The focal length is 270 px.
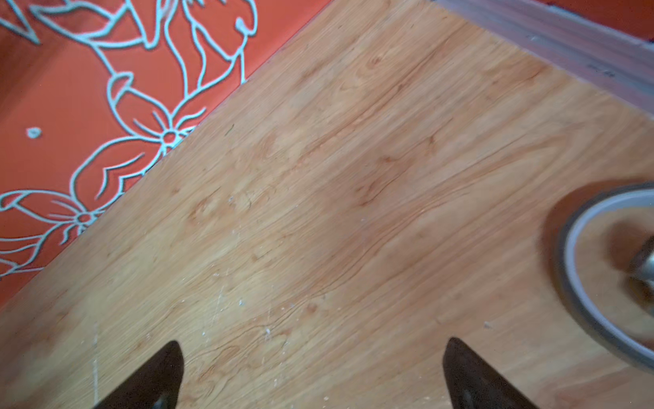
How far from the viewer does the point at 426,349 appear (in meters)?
0.184

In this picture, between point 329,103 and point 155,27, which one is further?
point 155,27

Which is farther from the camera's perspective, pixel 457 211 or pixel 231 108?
pixel 231 108

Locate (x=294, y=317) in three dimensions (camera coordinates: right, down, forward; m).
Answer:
(-0.029, 0.091, 0.233)

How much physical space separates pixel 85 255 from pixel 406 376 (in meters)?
0.528

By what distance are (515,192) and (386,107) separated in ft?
0.449

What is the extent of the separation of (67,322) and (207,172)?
303 millimetres

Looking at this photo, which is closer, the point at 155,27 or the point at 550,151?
the point at 550,151

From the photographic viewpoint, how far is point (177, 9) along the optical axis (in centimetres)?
35.0

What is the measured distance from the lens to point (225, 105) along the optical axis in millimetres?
414

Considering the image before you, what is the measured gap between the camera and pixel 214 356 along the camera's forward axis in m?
0.253

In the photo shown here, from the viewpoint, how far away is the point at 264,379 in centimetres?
22.4

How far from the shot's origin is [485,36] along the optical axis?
254 mm

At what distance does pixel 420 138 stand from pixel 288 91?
196mm

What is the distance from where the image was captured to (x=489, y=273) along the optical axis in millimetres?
184

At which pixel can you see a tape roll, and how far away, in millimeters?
(586,278), 161 millimeters

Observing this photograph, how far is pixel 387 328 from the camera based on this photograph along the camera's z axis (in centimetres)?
19.9

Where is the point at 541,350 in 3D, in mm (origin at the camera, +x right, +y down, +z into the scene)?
(123, 78, 161)
